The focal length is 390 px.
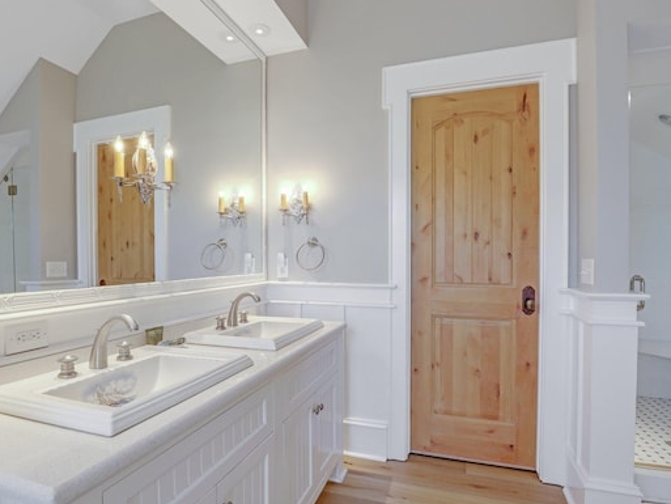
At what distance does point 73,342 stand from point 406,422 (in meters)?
1.81

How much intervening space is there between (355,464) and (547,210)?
1.77m

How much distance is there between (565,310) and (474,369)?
590 mm

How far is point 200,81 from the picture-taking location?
2.05 metres

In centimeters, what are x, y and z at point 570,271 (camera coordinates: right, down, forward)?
(122, 10, 209)

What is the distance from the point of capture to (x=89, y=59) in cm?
140

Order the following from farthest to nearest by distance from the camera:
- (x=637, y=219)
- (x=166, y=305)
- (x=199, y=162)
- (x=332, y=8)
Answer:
(x=637, y=219)
(x=332, y=8)
(x=199, y=162)
(x=166, y=305)

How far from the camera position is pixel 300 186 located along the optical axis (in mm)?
2446

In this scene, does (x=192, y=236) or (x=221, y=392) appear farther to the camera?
(x=192, y=236)

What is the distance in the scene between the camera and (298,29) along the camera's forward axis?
92.8 inches

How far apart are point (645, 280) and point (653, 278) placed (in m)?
0.06

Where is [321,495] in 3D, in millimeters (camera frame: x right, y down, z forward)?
(-77, 1245, 2006)

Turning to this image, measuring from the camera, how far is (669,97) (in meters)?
2.72

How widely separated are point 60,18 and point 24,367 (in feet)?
3.74

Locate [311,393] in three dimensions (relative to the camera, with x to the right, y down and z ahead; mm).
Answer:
(-107, 624, 1730)

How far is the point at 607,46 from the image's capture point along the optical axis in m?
1.79

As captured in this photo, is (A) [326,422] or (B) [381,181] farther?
(B) [381,181]

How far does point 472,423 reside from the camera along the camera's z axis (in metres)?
2.31

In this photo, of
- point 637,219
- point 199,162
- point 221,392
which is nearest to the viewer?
point 221,392

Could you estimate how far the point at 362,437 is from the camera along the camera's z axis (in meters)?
2.37

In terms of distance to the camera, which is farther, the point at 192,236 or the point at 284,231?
the point at 284,231

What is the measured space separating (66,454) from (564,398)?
2.22 meters

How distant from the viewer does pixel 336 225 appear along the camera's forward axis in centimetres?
241
